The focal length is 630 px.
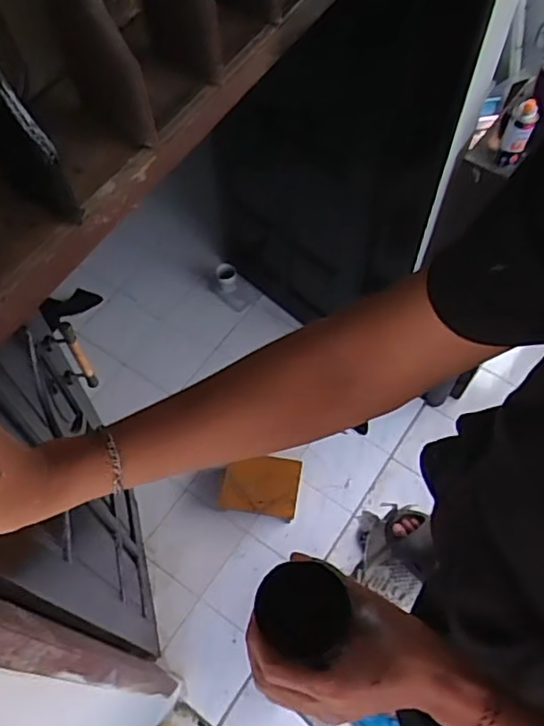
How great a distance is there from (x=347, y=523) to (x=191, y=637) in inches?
26.84

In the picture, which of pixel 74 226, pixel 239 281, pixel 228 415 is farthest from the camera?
pixel 239 281

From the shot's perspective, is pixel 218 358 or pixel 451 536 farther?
pixel 218 358

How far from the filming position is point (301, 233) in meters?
2.395

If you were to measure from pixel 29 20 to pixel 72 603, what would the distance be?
5.321ft

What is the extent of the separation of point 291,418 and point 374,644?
154 mm

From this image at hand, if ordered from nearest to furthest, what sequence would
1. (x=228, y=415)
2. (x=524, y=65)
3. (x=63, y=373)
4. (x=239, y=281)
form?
1. (x=228, y=415)
2. (x=63, y=373)
3. (x=524, y=65)
4. (x=239, y=281)

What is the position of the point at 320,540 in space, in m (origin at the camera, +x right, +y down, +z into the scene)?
(0.178, 0.656, 2.329)

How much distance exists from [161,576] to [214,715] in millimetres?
484

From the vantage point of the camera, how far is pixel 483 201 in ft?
5.260

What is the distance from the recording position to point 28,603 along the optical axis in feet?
3.557

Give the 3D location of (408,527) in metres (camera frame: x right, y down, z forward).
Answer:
(0.293, 0.355, 1.362)

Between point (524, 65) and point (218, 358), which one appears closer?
point (524, 65)

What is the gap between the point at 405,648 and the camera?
406mm

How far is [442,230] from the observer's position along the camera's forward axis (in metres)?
1.636

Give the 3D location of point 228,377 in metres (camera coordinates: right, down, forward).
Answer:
(-0.031, 0.010, 0.438)

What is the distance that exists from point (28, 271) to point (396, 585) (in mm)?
1122

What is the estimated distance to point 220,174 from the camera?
210.5 centimetres

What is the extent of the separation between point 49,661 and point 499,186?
141.8 cm

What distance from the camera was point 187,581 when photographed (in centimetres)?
222.4

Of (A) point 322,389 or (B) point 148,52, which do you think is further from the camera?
(B) point 148,52

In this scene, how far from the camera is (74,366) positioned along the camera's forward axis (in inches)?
65.59

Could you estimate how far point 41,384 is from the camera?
57.32 inches
